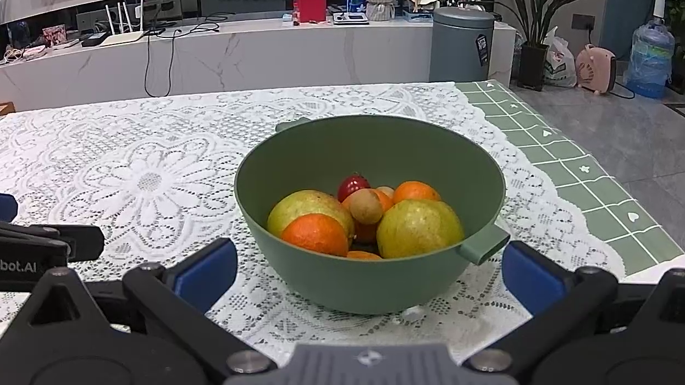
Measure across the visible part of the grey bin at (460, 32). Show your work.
Physical size ≈ 24.1 cm
Edges: (431, 43), (491, 47)
Size in the image = √((491 - 431)² + (47 - 43)²) = 60 px
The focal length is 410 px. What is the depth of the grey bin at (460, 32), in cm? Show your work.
Depth = focal length × physical size / size in the image = 410 × 24.1 / 60 = 164.7 cm
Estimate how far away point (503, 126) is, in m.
0.575
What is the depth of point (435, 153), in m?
0.373
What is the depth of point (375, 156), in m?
0.396
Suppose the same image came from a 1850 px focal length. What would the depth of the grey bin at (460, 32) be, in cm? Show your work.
Depth = focal length × physical size / size in the image = 1850 × 24.1 / 60 = 743.1 cm
